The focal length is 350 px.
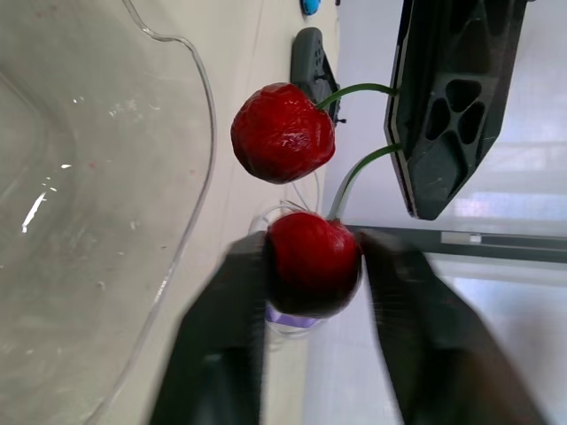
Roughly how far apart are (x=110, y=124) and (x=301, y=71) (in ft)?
1.106

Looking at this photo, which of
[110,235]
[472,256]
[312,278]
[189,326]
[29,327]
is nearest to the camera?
[189,326]

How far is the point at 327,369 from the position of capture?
70.7cm

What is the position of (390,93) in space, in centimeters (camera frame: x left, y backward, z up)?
(-3.0, -9.4, 3.3)

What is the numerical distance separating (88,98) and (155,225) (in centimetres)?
8.5

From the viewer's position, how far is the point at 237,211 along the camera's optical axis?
340mm

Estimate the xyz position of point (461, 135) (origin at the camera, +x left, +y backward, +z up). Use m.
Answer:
(-0.045, -0.087, 0.019)

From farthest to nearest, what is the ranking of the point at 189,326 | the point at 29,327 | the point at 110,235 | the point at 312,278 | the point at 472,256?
1. the point at 472,256
2. the point at 110,235
3. the point at 29,327
4. the point at 312,278
5. the point at 189,326

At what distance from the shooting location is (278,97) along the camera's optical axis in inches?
3.85

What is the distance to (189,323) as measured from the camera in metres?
0.063

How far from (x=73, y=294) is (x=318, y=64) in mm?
431

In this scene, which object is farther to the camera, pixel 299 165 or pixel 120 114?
pixel 120 114

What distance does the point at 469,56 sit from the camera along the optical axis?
0.079 metres

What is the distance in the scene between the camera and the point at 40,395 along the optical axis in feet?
0.515

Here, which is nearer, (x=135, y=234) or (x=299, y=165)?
(x=299, y=165)

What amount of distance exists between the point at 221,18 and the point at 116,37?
130mm

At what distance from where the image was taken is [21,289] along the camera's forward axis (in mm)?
146

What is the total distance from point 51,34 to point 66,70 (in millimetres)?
15

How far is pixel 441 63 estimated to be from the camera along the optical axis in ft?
0.260

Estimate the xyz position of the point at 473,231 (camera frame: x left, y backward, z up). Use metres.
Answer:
(-0.399, -0.712, -0.039)

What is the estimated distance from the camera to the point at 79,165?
6.61 inches

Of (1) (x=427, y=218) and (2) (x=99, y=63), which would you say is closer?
(1) (x=427, y=218)

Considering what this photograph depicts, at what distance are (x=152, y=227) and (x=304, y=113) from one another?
15.7 centimetres
